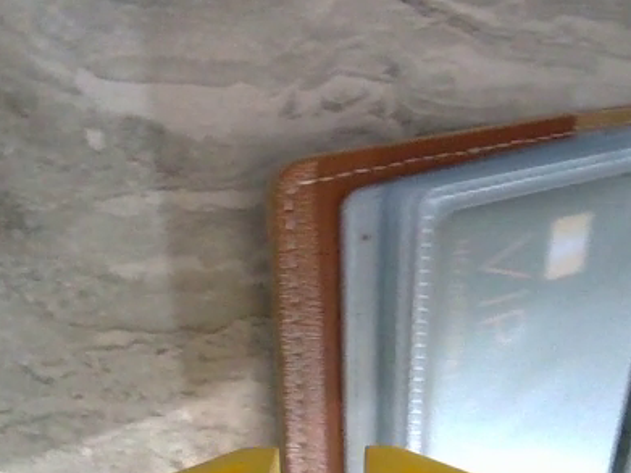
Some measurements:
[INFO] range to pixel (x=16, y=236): 3.3 inches
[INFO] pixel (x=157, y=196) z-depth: 3.5 inches
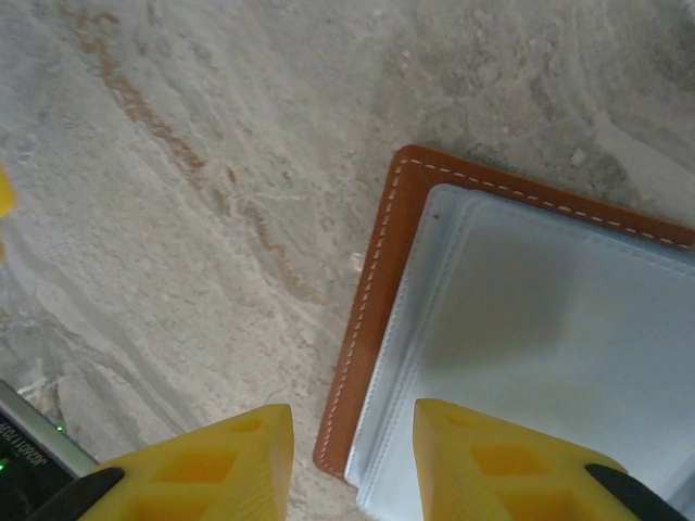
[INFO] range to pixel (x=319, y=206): 4.4 inches
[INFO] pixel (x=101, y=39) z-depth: 5.1 inches
